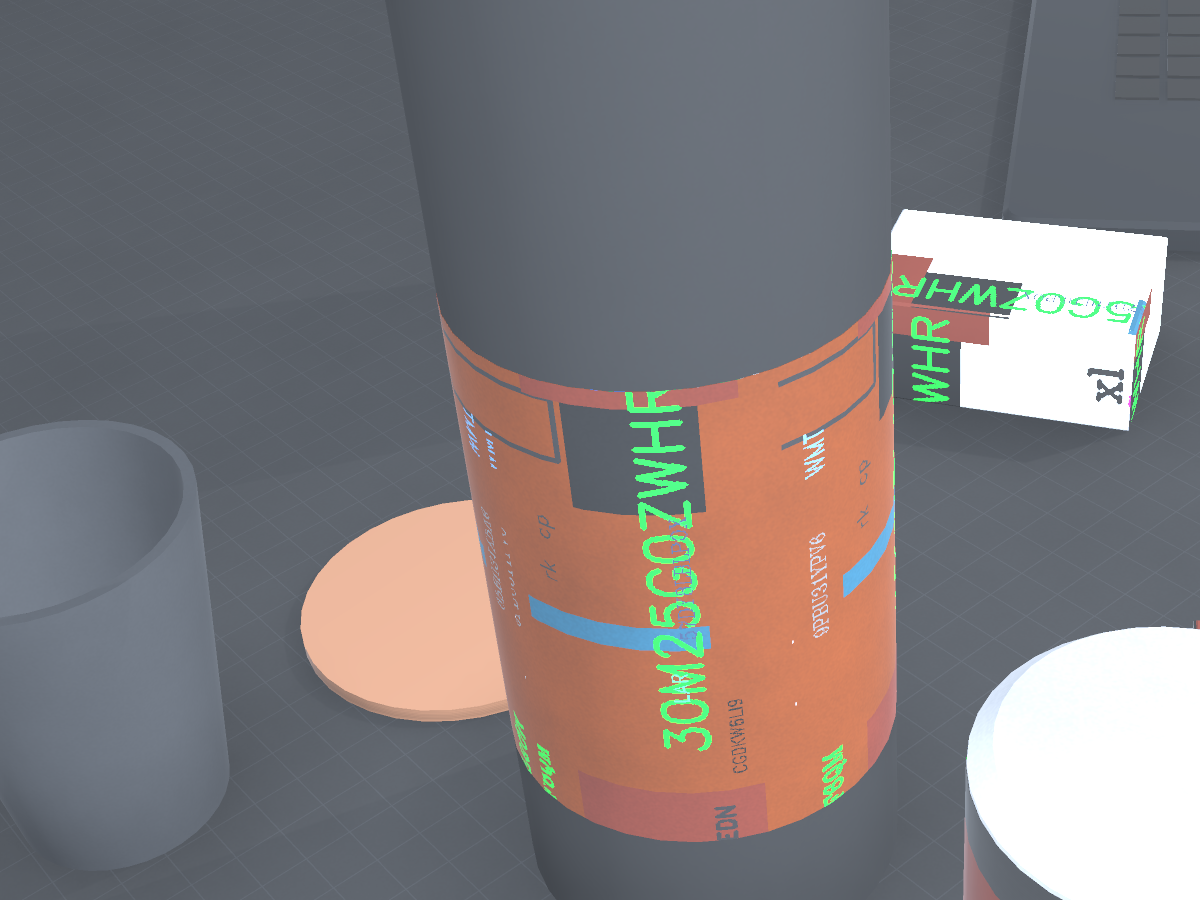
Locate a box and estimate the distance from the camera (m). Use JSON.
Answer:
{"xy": [1024, 316], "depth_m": 0.557}

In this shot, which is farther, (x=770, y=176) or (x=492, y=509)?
(x=492, y=509)

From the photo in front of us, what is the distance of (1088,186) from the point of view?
0.662 metres

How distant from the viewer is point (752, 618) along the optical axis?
14.35 inches

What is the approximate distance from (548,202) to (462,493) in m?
0.268

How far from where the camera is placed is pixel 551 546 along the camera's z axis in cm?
36.2

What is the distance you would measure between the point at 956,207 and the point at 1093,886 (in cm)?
43.6

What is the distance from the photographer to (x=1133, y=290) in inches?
22.15

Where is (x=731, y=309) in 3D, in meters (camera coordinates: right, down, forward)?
(0.022, -0.024, 0.324)

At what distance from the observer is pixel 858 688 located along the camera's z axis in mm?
393

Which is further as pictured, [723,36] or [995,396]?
[995,396]

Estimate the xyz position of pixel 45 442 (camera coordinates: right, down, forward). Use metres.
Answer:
(-0.135, -0.002, 0.463)

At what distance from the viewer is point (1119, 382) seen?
55.6cm

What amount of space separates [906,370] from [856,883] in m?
0.202

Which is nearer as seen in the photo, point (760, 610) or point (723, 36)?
point (723, 36)

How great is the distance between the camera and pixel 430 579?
21.08 inches

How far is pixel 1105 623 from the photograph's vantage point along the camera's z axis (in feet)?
1.637

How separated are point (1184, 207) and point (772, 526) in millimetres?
348
